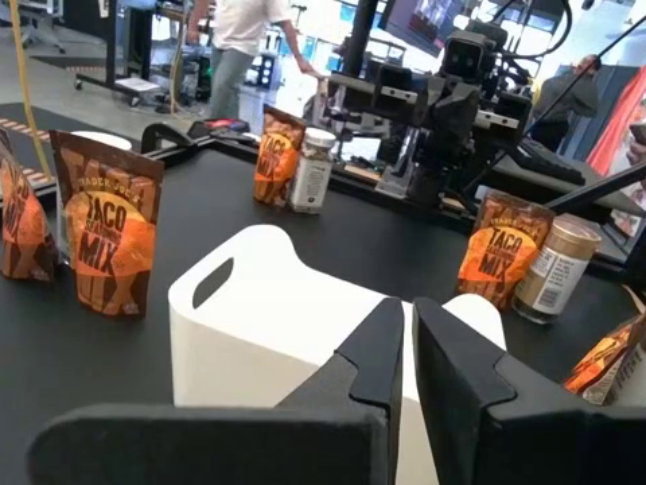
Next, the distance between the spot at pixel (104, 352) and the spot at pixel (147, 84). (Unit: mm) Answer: Roughly 4607 millimetres.
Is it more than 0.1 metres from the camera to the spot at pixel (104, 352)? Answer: Yes.
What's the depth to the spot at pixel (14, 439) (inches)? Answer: Roughly 9.4 inches.
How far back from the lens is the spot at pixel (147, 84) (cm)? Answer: Roughly 435.2 centimetres.
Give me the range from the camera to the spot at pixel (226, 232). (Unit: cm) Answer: Roughly 50.5 centimetres.
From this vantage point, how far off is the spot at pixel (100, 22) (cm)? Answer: Roughly 501.1 centimetres.
